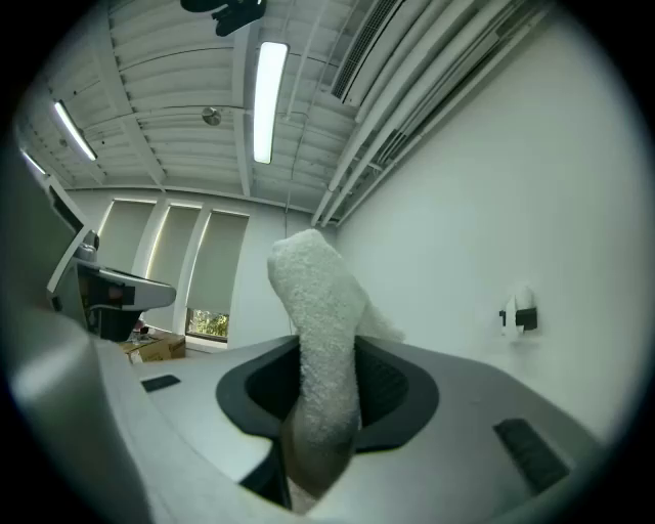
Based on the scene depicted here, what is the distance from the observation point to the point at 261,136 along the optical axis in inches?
49.32

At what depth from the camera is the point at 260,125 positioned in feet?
3.703

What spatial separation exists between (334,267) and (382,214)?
1.751 m

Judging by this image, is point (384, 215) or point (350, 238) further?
point (350, 238)

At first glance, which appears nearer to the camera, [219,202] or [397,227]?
[397,227]

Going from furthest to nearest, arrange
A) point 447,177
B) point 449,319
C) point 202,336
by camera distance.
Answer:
point 202,336
point 447,177
point 449,319

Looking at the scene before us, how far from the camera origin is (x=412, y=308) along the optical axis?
108.3 cm

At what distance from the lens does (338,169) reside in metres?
1.630

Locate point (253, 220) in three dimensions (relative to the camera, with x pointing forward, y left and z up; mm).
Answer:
(2510, 1282, 588)

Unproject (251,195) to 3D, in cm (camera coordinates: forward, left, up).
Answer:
(237.2, 128.0, 98.8)

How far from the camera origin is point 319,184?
2.390 metres

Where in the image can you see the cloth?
[319,359]

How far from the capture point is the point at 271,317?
7.098 ft

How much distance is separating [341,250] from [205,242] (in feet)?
7.675

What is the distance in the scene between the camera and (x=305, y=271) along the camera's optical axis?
107 mm

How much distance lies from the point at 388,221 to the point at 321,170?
1.267m

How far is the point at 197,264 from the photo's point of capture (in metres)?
2.078

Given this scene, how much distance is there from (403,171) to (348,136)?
779 millimetres
